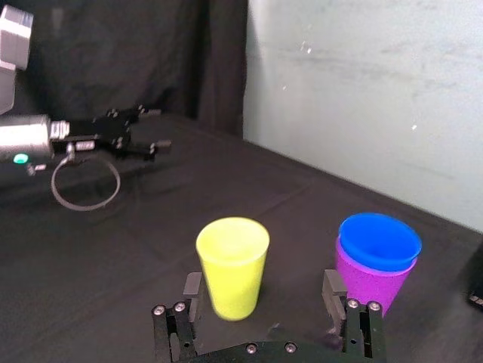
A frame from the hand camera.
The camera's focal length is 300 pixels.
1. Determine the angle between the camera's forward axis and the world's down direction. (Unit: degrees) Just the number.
61
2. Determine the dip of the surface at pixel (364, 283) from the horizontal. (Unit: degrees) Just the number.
83
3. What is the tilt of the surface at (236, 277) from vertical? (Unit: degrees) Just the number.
8
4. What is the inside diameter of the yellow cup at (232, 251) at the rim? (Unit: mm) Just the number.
58
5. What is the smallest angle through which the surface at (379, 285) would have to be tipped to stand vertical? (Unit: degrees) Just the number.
7
